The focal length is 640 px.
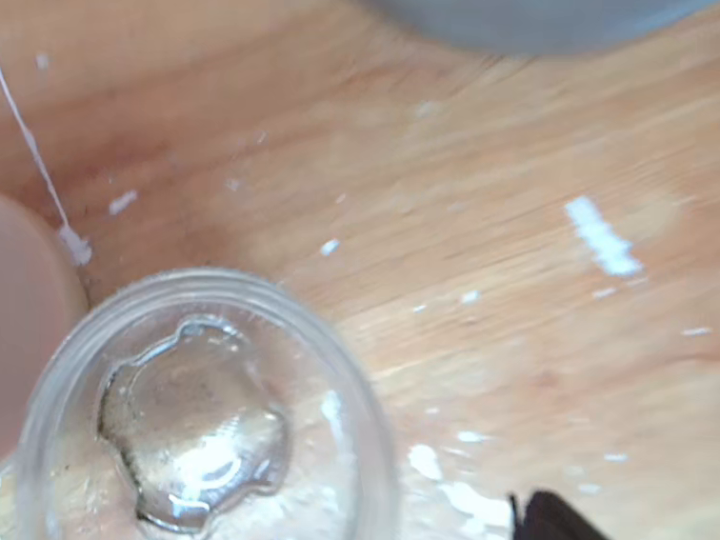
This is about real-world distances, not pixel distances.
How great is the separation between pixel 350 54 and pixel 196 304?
0.318 feet

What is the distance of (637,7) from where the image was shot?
237mm

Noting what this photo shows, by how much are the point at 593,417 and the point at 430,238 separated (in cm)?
7.1

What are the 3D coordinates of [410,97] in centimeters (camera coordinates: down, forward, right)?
(-5.6, 22.8, 1.6)

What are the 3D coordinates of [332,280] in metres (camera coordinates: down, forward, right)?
(0.002, 0.215, -0.010)

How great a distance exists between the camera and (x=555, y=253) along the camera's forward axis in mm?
238

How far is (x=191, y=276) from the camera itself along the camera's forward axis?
19.2 cm

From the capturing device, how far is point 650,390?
0.24 m

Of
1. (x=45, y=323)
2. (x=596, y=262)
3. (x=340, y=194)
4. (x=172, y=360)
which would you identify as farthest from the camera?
(x=596, y=262)

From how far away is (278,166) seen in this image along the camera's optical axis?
0.21 metres

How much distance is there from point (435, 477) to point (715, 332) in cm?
10.5

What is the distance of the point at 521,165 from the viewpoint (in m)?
0.24

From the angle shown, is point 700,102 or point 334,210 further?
point 700,102

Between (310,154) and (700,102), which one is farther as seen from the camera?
(700,102)

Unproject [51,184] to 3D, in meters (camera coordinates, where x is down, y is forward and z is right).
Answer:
(-0.025, 0.189, -0.098)

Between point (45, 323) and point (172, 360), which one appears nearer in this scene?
point (45, 323)

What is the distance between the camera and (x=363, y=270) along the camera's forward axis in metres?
0.22

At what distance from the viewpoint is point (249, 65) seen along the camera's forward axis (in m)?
0.21

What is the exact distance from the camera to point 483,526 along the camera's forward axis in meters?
0.22

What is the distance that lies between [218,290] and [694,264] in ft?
0.53

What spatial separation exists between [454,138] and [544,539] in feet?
0.49

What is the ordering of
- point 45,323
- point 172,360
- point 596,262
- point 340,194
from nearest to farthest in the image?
point 45,323 → point 172,360 → point 340,194 → point 596,262

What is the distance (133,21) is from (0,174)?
67mm
